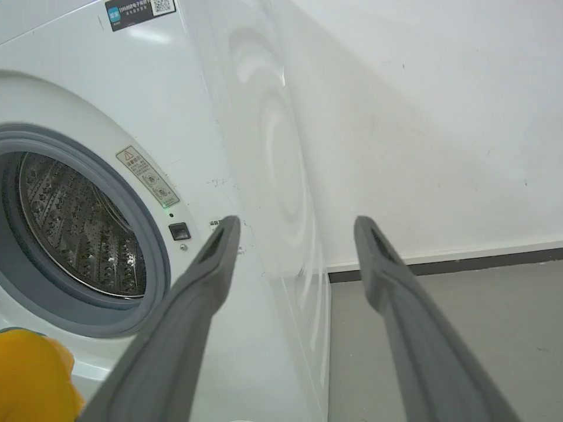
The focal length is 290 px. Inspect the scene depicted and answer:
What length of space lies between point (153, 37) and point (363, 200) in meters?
0.67

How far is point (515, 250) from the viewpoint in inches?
30.81

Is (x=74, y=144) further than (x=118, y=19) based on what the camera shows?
Yes

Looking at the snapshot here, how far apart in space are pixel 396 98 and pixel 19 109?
2.351ft

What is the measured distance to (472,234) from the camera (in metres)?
0.80

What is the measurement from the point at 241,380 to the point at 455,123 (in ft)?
2.41

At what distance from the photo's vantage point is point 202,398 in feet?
1.52

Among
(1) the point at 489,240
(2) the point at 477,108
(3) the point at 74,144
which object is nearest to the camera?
(3) the point at 74,144

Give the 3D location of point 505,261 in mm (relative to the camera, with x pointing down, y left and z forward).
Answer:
(147, -648, 801)

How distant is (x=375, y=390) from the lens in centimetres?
60.0

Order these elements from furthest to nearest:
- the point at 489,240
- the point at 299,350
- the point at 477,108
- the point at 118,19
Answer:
the point at 489,240 → the point at 477,108 → the point at 299,350 → the point at 118,19

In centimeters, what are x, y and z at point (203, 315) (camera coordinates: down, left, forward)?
(2.7, 2.0, 7.6)

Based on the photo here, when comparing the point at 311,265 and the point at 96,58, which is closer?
the point at 96,58

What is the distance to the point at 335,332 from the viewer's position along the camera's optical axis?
0.77 m

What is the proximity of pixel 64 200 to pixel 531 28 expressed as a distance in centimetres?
105.3

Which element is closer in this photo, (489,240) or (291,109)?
(291,109)

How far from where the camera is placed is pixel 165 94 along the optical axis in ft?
0.91

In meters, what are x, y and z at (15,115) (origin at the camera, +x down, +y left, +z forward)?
(-0.114, 0.317, 0.340)

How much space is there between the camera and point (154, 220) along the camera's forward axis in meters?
0.37

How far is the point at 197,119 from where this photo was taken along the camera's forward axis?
11.06 inches

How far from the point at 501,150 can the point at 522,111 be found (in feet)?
0.33

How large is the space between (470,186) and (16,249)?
3.308 ft

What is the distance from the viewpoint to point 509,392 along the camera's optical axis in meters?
0.51
